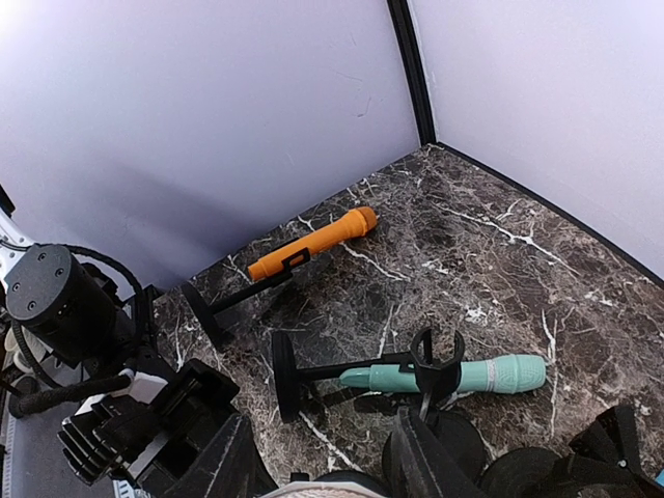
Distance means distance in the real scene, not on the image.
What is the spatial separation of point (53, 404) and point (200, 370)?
98 millimetres

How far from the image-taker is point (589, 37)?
1.012ft

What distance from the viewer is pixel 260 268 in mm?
535

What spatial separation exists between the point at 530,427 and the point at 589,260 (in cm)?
26.7

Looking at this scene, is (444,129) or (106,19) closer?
(106,19)

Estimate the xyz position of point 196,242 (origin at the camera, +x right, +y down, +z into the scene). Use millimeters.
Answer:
(-262, -16, 710)

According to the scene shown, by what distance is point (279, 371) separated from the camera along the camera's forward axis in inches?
14.13

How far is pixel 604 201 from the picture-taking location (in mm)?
426

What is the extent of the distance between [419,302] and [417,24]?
54.6cm

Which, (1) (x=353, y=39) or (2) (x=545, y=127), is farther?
(1) (x=353, y=39)

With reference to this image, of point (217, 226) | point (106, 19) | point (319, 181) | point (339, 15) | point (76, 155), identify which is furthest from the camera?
point (319, 181)

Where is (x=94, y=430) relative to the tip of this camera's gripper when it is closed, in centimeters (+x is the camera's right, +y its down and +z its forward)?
(-8.8, 1.8, 1.2)

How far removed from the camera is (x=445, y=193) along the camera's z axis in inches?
24.69

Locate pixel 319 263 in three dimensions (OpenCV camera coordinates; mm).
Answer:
(-5, 22, 605)

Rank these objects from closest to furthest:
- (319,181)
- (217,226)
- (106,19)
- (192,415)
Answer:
(192,415), (106,19), (217,226), (319,181)

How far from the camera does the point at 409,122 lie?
2.552ft

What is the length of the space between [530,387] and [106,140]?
725 millimetres

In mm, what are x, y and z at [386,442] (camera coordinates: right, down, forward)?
(71, 214, 352)

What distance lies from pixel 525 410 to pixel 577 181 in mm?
367

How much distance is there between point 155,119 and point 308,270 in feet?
1.244

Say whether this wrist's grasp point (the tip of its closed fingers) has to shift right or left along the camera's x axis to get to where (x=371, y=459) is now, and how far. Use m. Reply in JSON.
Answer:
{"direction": "right", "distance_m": 0.056}

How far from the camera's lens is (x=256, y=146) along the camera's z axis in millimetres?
661

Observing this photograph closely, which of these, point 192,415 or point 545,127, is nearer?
point 192,415

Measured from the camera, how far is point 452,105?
0.664 meters

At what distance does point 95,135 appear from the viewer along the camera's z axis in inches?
20.11

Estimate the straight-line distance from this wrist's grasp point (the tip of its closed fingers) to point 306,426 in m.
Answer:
0.352

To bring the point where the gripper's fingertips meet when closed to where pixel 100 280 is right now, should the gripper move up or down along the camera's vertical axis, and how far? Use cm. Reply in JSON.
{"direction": "up", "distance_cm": 2.5}
